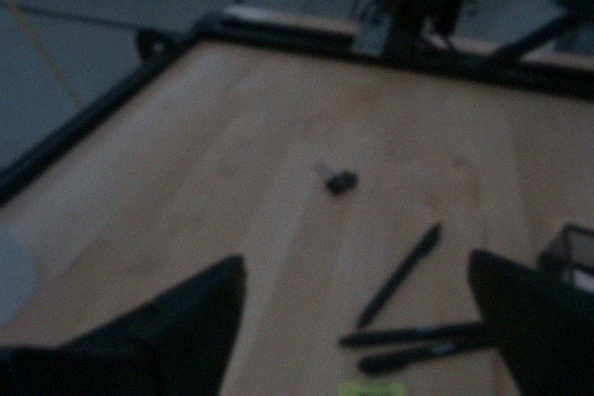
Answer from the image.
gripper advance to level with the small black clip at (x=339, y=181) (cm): 28.1
